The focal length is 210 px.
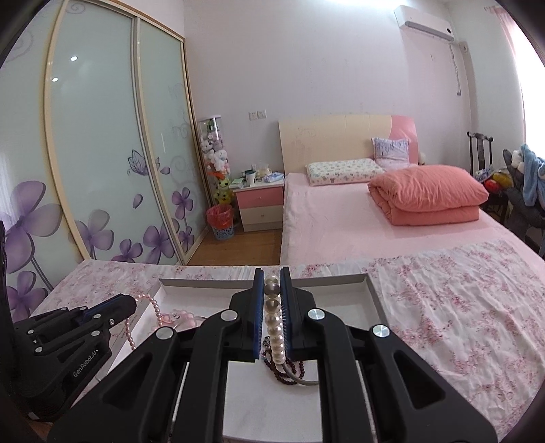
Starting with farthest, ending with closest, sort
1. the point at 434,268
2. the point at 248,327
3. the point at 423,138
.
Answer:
1. the point at 423,138
2. the point at 434,268
3. the point at 248,327

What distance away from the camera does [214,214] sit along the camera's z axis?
1.937 metres

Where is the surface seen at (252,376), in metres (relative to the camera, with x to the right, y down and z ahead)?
(-0.021, 0.164, 0.177)

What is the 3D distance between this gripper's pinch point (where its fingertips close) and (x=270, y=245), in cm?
166.7

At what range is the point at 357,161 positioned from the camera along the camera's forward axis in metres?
1.778

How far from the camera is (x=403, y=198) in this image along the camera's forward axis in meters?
0.863

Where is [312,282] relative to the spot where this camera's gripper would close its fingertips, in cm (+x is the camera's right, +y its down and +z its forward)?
(5.3, 4.6, 14.0)

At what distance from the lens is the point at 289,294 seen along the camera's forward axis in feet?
0.309

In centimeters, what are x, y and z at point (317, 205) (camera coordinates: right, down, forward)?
(28.8, -9.8, 130.6)

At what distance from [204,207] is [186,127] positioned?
2.816 ft

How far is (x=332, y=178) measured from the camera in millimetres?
1589

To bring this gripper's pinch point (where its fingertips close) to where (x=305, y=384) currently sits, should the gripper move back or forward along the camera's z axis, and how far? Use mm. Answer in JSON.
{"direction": "forward", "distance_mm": 29}

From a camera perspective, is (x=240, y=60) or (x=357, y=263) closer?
(x=357, y=263)

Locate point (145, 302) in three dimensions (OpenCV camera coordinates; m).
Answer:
(-0.192, 0.122, 0.258)

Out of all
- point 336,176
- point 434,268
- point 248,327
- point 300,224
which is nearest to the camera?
point 248,327

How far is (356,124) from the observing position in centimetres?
177.4

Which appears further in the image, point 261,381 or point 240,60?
point 240,60

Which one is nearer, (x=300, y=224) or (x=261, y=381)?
(x=261, y=381)

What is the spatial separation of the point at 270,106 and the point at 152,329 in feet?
6.744

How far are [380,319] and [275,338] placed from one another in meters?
0.152

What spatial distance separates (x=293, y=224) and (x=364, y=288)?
0.892 m

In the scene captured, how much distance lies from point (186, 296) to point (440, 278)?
0.404 meters

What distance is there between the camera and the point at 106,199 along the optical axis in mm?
906

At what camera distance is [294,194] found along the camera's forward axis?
1531mm

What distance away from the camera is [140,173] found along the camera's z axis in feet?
3.961

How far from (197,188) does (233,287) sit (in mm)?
1909

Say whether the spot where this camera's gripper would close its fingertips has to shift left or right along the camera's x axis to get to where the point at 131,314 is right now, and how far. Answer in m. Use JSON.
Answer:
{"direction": "left", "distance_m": 0.125}
